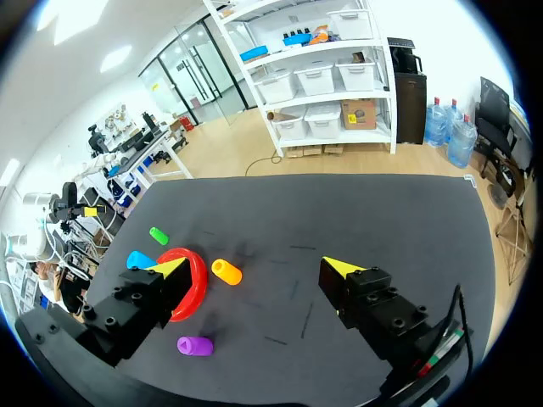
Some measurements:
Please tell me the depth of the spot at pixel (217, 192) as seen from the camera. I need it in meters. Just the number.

0.50

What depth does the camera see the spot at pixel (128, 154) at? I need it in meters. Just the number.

1.34

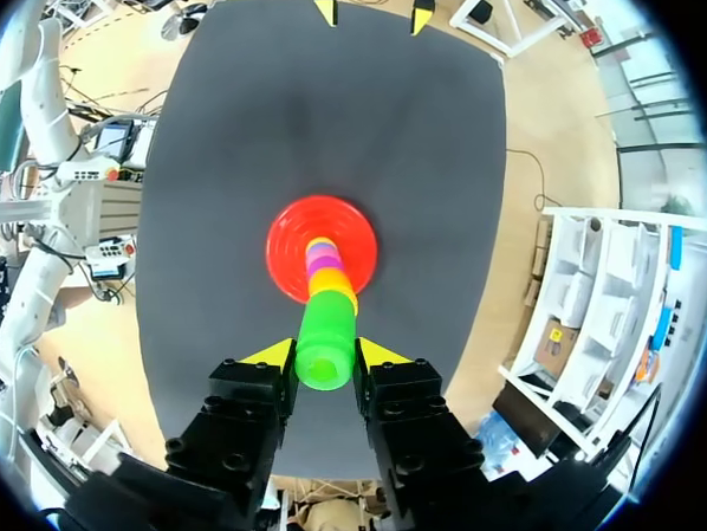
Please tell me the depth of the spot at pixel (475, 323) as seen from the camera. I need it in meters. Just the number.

1.33

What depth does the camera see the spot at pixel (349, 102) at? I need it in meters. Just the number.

0.35

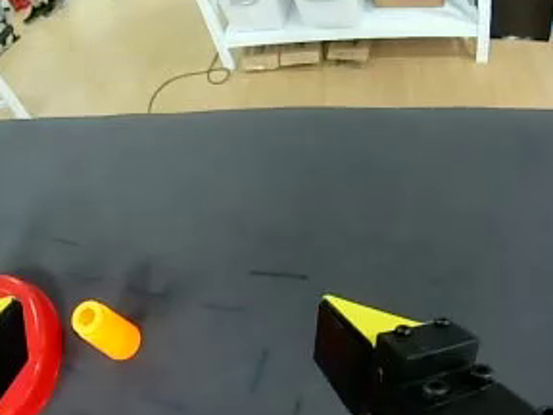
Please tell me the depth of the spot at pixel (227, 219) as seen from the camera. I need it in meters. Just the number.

0.35

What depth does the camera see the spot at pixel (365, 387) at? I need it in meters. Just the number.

0.09

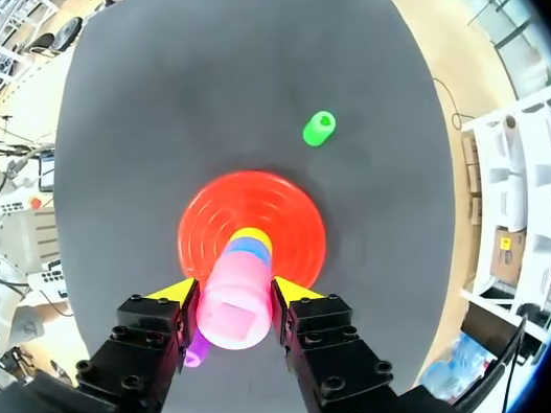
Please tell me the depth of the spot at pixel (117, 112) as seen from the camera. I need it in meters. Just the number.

0.25

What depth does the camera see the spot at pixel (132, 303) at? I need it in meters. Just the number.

0.07

